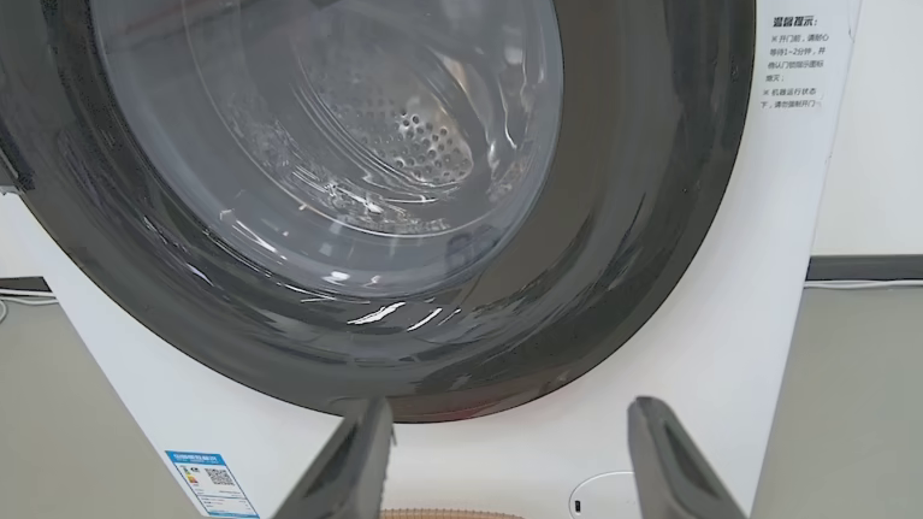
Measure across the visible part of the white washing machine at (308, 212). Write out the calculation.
Actual size: about 57.2 cm
Opposite edges: (9, 212), (816, 212)
Apparent size = 816 - 9 = 807 px
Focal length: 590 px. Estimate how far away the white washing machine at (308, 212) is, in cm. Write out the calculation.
Depth = focal length * actual size / apparent size = 590 * 57.2 / 807 = 41.8 cm
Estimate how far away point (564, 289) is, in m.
0.383
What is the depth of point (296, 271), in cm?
45.4
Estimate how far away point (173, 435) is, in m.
0.592
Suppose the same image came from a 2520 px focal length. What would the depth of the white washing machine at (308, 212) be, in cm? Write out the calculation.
Depth = focal length * actual size / apparent size = 2520 * 57.2 / 807 = 178.6 cm
